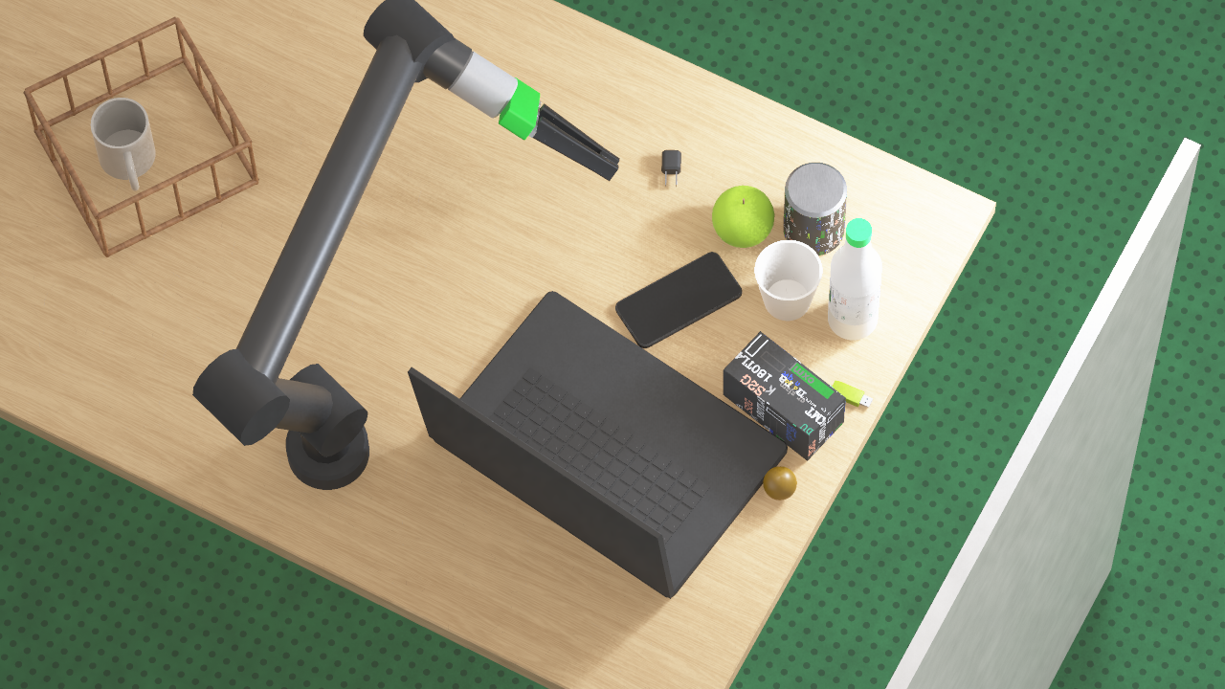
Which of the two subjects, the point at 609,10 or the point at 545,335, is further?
the point at 609,10

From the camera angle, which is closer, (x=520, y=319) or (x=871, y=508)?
(x=520, y=319)

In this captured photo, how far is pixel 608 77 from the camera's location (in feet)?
18.461

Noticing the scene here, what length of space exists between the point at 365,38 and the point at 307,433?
0.613 metres

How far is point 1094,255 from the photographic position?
6.528 meters

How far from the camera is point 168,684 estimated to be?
246.72 inches

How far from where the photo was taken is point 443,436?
17.600 feet

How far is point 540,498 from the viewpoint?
5311 millimetres

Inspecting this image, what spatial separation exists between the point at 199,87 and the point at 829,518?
4.023ft

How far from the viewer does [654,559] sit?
17.074 ft

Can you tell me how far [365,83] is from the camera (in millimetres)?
5337

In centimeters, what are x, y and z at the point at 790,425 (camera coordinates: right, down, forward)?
(20.8, 9.4, 535.0)

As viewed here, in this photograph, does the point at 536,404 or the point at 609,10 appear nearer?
the point at 536,404

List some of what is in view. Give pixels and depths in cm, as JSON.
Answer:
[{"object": "laptop", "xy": [605, 442], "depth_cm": 539.9}, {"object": "plug", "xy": [671, 163], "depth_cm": 555.2}]

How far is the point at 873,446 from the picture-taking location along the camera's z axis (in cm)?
640.4

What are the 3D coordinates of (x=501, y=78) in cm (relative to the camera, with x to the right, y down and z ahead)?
(-13.1, -31.3, 540.8)

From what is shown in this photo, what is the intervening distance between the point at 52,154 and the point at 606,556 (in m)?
0.853

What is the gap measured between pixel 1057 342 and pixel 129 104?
1.554 meters
